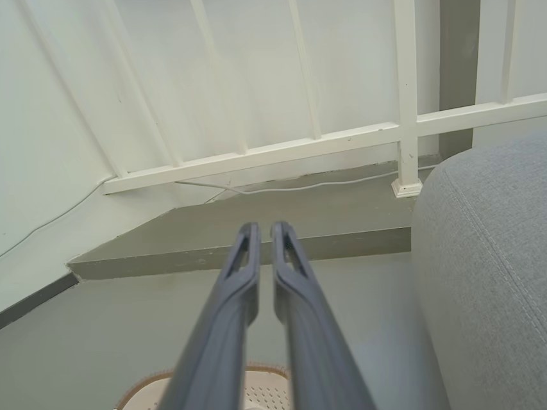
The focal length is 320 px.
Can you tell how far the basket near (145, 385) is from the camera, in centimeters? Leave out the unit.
45.1
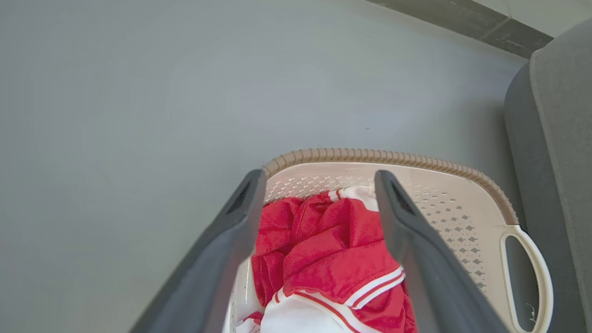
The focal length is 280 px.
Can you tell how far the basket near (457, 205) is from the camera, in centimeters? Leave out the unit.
29.3
